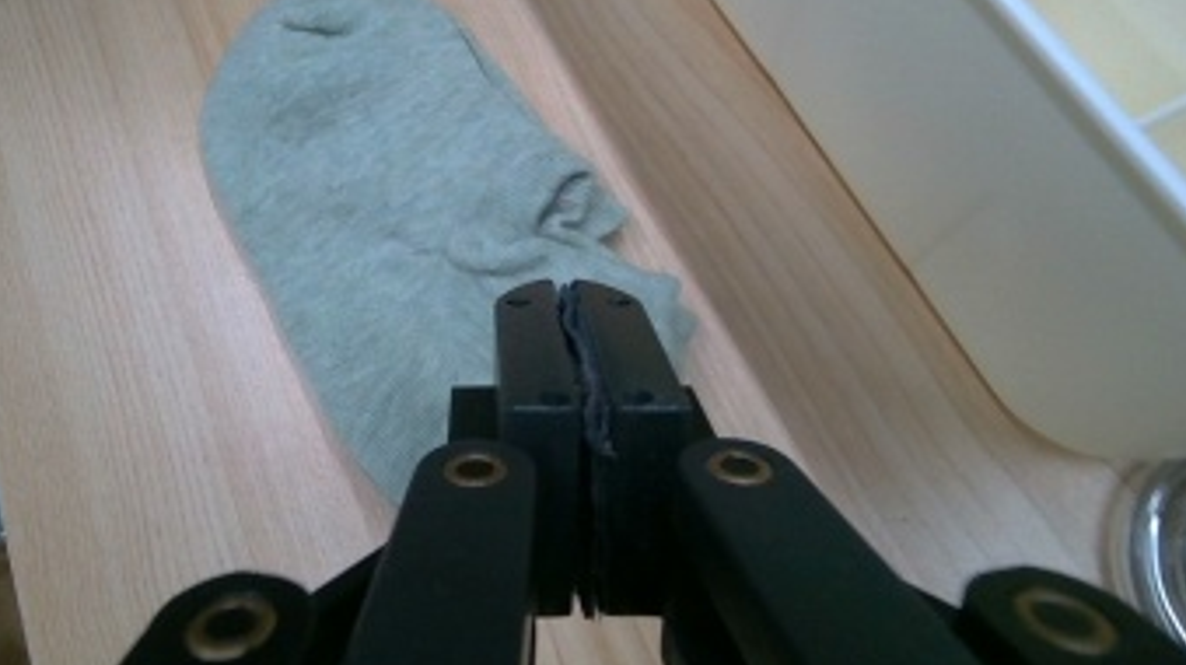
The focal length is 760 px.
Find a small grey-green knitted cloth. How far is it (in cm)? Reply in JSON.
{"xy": [411, 201], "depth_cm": 19.4}
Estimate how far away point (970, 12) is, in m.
0.114
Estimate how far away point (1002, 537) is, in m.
0.157
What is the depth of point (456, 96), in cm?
20.0
